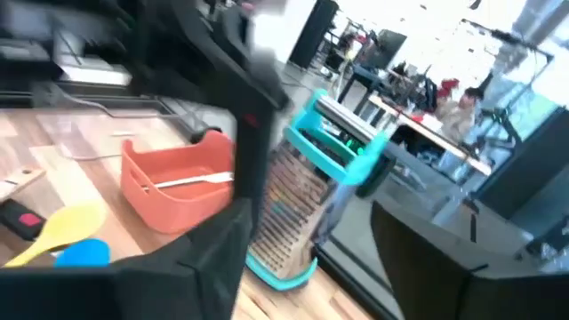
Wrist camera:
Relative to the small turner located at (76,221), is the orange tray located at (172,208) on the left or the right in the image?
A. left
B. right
B

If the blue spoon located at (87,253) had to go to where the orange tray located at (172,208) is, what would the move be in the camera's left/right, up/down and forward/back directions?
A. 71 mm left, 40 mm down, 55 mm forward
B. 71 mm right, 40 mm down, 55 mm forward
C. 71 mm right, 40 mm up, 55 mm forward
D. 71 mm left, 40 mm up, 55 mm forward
C

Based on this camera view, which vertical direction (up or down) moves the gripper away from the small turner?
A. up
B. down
A

